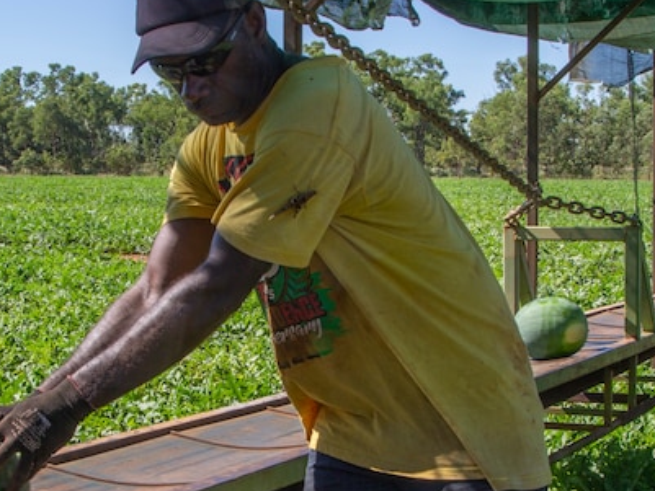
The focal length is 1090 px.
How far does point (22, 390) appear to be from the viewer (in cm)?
754

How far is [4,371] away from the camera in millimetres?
8341

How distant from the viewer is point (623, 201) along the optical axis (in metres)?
42.0

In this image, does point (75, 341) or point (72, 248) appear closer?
point (75, 341)

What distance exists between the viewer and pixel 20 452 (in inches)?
86.1

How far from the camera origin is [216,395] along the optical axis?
720 centimetres

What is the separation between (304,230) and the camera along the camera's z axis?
2298 mm

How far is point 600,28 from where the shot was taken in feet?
27.1

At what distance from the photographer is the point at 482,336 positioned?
2.61 m

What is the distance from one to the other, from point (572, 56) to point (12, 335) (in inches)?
212

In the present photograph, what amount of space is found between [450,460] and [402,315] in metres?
0.36

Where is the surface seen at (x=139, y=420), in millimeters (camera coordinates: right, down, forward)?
(-1229, 1144, 7044)

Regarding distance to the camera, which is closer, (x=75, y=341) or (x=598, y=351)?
(x=598, y=351)

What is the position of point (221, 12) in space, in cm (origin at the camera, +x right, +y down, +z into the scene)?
(-23, -51, 240)

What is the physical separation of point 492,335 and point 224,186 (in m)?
0.77

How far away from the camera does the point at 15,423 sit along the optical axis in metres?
2.18

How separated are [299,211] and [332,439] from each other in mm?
722

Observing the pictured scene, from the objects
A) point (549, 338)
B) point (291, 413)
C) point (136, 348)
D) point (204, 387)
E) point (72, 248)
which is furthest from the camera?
point (72, 248)

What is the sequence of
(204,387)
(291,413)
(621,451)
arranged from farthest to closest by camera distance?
(204,387)
(621,451)
(291,413)

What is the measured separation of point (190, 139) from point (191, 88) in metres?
0.43

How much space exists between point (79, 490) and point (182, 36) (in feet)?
4.32

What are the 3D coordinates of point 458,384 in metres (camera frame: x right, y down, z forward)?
(0.30, 0.33, 2.57)

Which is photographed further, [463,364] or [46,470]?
[46,470]
